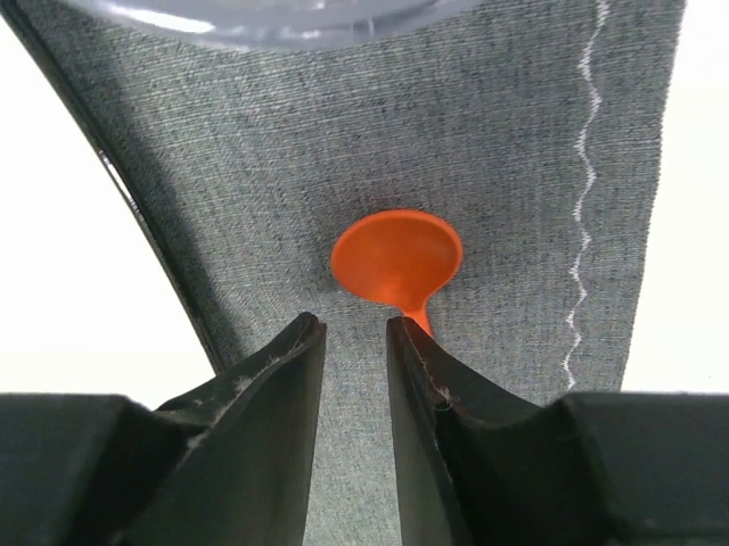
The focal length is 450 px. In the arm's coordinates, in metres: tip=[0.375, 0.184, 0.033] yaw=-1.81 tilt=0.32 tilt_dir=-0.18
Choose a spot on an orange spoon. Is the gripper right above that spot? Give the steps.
Orange spoon: pixel (395, 256)
Going straight down, the gripper lands at: (355, 297)
Gap right in the image ~ 0.013 m
Gap up in the image ~ 0.022 m
Image right, in the arm's axes = (cos(yaw), sin(yaw)) = (cos(-1.81), sin(-1.81)) = (-0.237, -0.972)
Image up, in the arm's axes = (-sin(yaw), cos(yaw)) = (0.972, -0.237)
Move = gap right * image right + gap up * image up = 0.013 * (-0.237, -0.972) + 0.022 * (0.972, -0.237) = (0.018, -0.018) m
Goal = tip + move = (0.375, 0.184) + (0.018, -0.018) = (0.393, 0.166) m
Distance to move = sqrt(0.018**2 + (-0.018)**2) = 0.025 m
Lined up (within 0.02 m)? 0.025 >= 0.02, so no
